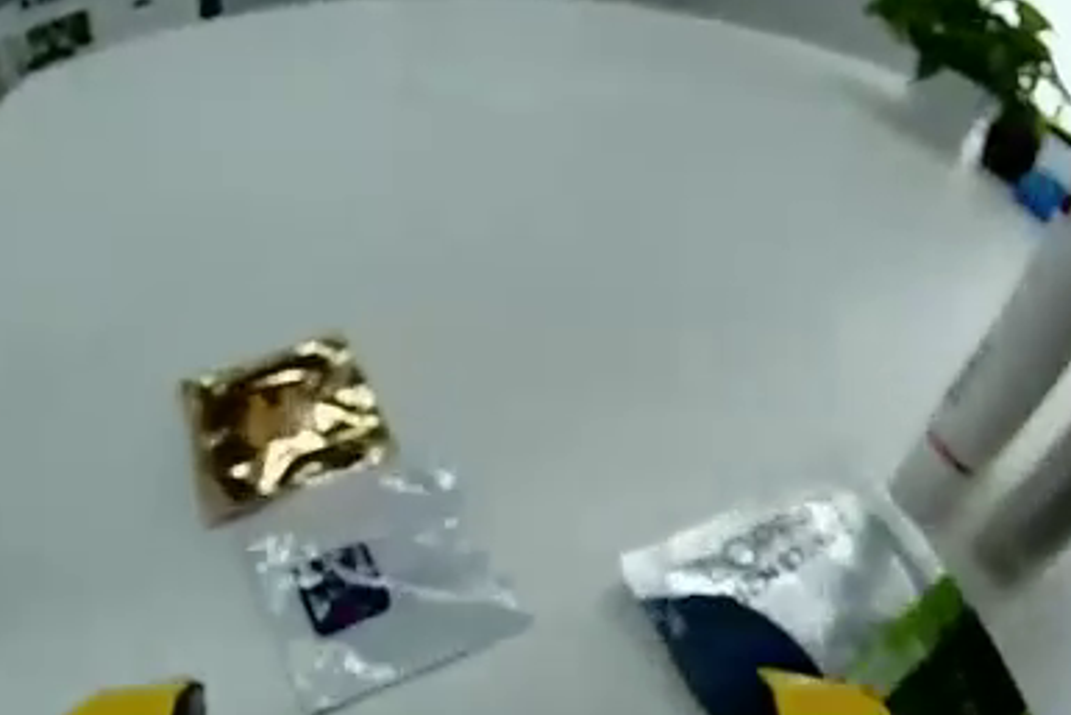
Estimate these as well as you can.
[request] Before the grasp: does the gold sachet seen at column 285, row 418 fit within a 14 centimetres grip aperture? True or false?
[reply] true
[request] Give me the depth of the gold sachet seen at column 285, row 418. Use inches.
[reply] 7.5 inches
